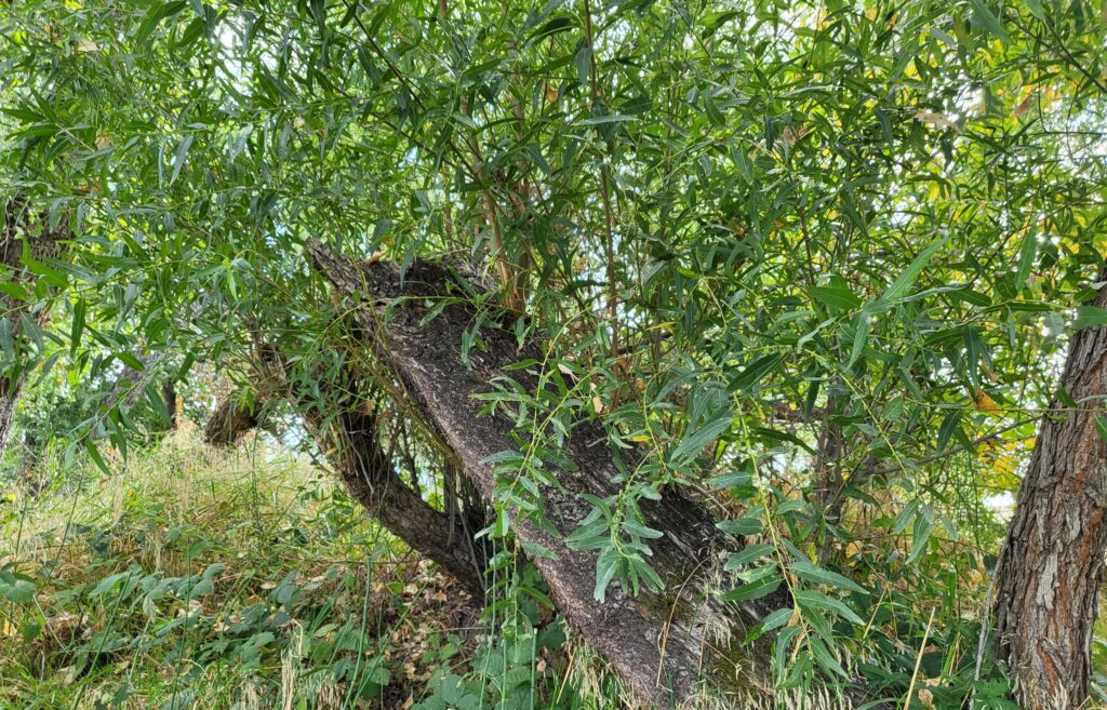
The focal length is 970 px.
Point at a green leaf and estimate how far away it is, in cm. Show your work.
Position in the image: (825, 576)
Edge pixels: (789, 565), (868, 592)
Size in pixels = √((868 − 789)² + (592 − 565)²) = 83 px
True size ≈ 10.0 cm
Depth = focal length × true size ÷ size in pixels = 970 × 10.0 ÷ 83 = 116.9 cm
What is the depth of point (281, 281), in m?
1.702
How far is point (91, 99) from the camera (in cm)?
172.8
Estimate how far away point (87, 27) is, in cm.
167.6
